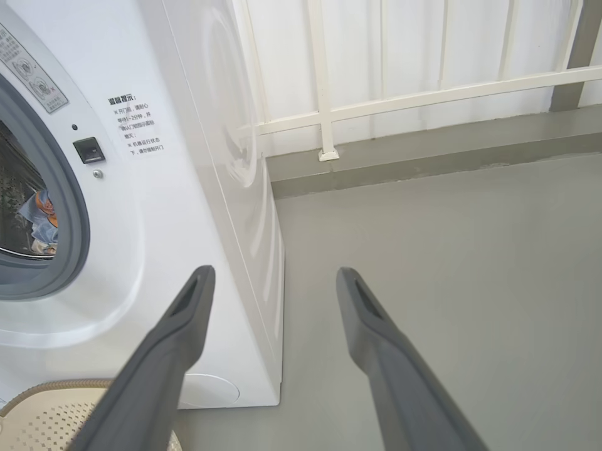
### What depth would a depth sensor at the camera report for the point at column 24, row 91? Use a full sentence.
The depth of the point at column 24, row 91 is 21.4 centimetres.

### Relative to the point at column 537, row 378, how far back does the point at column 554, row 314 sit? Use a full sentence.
The range offset of the point at column 554, row 314 beyond the point at column 537, row 378 is 7.9 centimetres.

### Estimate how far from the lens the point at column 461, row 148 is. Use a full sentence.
The distance from the camera to the point at column 461, row 148 is 92.7 centimetres.

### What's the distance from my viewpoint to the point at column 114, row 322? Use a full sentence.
Measured from the camera, the point at column 114, row 322 is 33.5 centimetres away.

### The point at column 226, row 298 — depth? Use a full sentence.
The point at column 226, row 298 has a depth from the camera of 31.3 centimetres.

